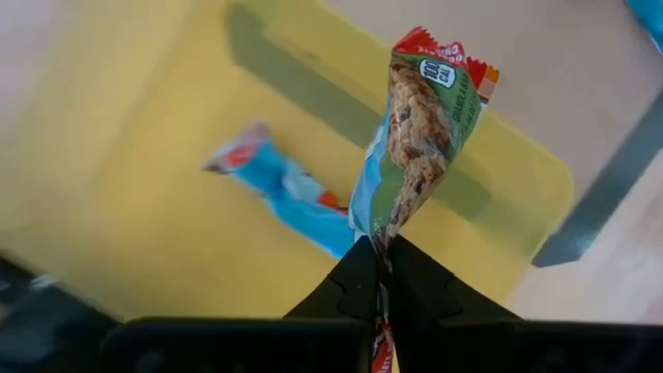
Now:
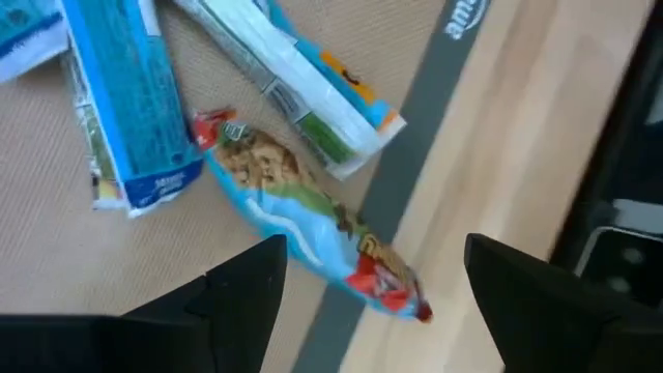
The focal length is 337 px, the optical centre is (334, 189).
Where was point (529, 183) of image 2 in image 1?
out of view
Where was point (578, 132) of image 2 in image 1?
out of view
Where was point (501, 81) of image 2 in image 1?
out of view
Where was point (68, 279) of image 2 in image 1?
[517, 24]
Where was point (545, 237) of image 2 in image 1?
out of view
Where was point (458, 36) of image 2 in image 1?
out of view
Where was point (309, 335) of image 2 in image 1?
[647, 110]
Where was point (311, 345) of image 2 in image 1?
[646, 119]
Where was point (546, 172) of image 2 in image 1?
out of view
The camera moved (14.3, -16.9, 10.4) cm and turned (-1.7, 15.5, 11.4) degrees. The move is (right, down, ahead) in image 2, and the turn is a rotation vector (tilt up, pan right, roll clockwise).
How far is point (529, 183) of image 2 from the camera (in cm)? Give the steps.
Match in image 1: out of view, so can't triangulate
Depth by eye ≈ 20.0 cm
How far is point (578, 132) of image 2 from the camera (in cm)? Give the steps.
Match in image 1: out of view, so can't triangulate
Depth by eye ≈ 20.8 cm
